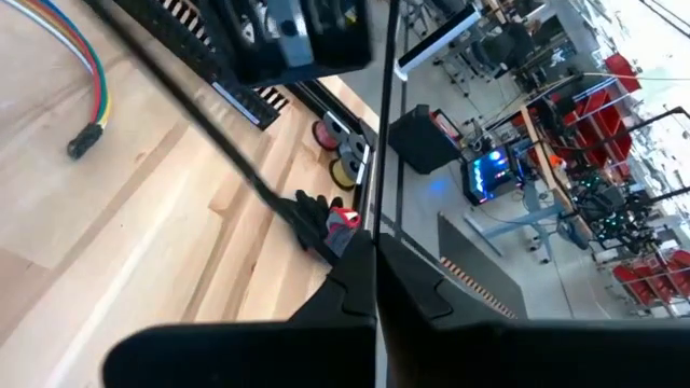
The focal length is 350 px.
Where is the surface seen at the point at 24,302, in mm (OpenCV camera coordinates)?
(-253, 86, 274)

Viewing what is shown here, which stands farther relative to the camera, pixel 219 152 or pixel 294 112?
pixel 294 112

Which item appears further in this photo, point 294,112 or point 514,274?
point 514,274

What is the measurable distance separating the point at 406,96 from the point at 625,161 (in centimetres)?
251.4

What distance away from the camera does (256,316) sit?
413 millimetres

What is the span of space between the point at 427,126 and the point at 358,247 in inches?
114.96

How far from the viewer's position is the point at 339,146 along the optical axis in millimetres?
679

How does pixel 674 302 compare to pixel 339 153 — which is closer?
pixel 339 153

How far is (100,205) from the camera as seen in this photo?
343 millimetres

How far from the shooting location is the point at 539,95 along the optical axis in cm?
431.2

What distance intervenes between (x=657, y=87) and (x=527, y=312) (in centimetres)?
296.0

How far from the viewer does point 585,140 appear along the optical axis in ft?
13.568

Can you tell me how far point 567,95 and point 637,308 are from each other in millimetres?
2945

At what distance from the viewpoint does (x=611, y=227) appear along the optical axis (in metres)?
3.526

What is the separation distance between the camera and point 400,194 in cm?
282.2

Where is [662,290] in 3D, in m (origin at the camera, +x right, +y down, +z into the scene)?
(3.939, 1.193, 4.265)

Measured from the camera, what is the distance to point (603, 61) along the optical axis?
4299mm
